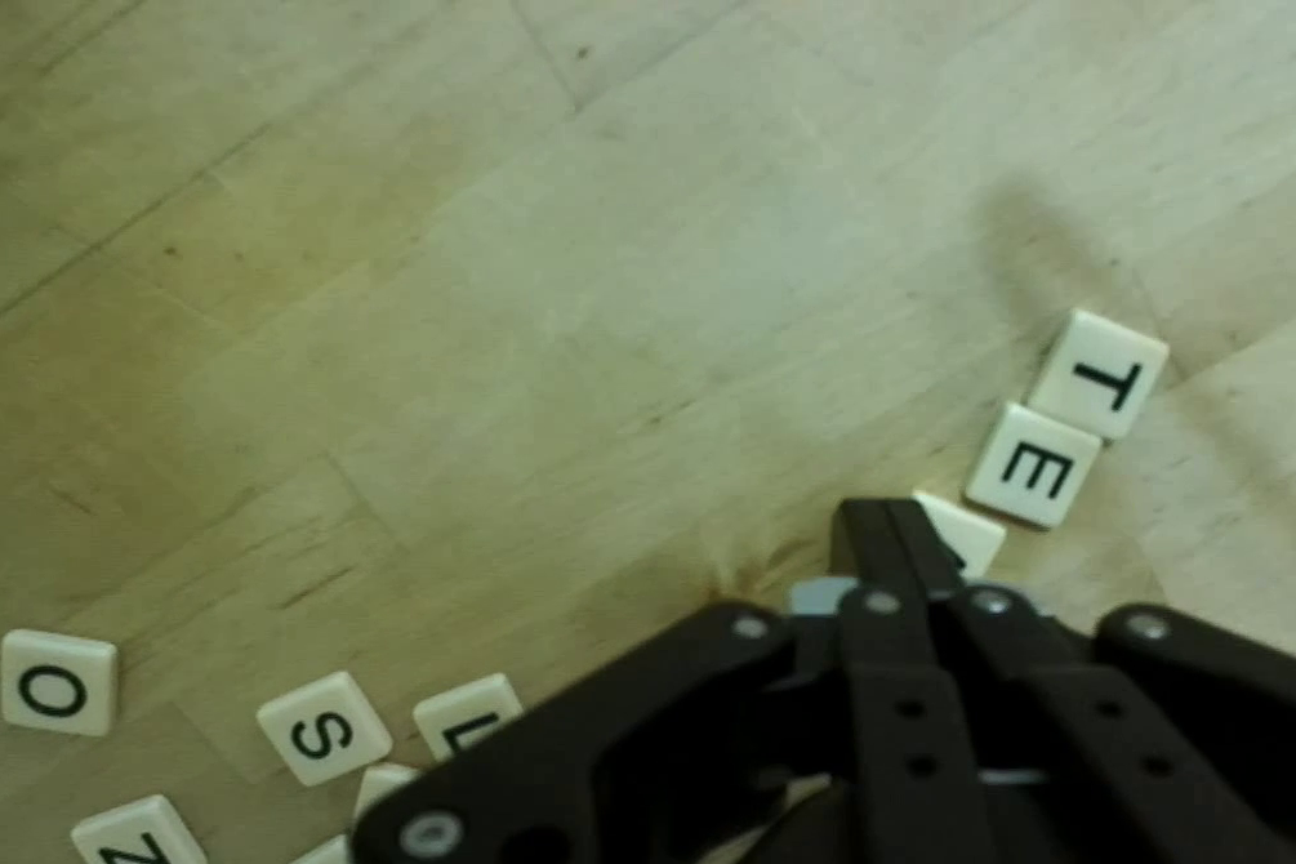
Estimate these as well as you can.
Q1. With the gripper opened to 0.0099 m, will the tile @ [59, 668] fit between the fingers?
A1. No

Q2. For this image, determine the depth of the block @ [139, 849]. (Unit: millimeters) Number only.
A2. 185

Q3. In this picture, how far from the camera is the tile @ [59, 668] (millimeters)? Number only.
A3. 172

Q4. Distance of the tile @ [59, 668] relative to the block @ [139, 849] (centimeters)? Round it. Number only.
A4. 4

